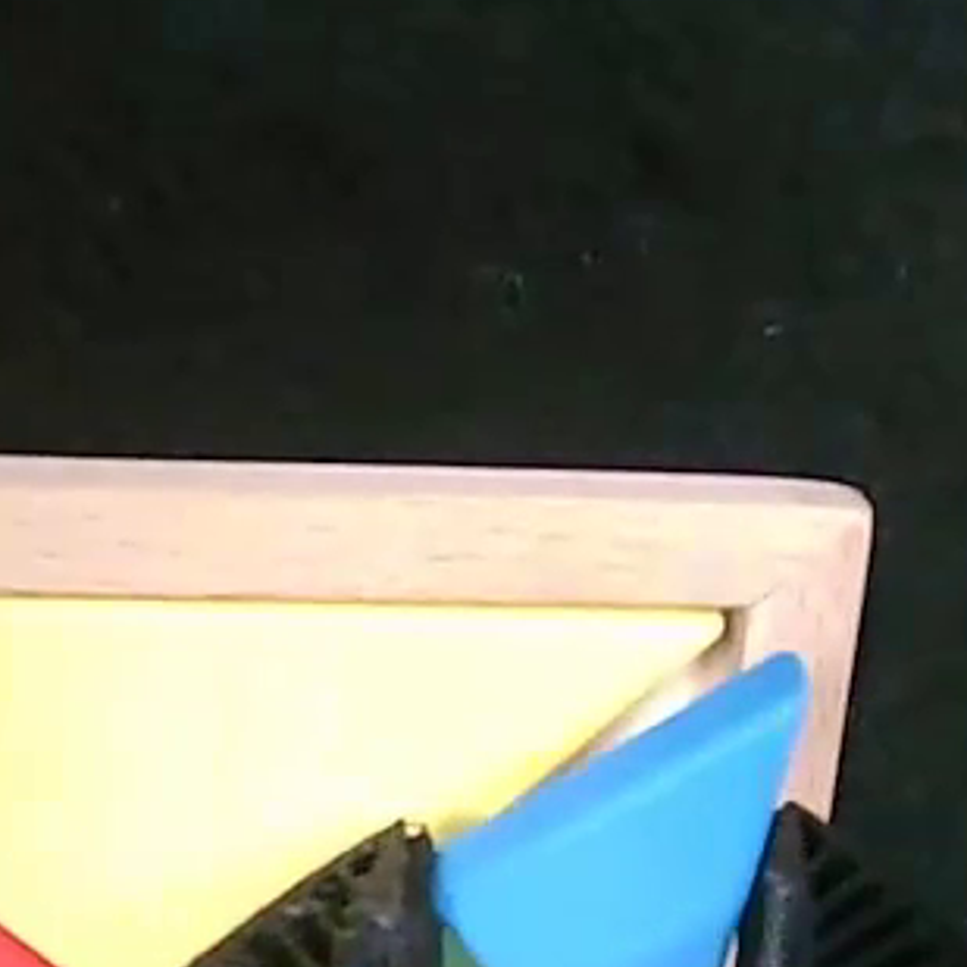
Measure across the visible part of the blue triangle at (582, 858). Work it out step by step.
Actual span ≈ 2.3 cm
Endpoints: (478, 826), (741, 907)
Span in pixels = √((741 − 478)² + (907 − 826)²) = 275 px
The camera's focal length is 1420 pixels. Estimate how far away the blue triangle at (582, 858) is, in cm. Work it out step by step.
Depth = focal length × actual span / span in pixels = 1420 × 2.3 / 275 = 11.9 cm
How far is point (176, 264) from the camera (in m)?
0.12
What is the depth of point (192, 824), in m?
0.14
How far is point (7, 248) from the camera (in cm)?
11.7
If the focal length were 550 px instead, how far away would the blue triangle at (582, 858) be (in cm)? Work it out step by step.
Depth = focal length × actual span / span in pixels = 550 × 2.3 / 275 = 4.6 cm
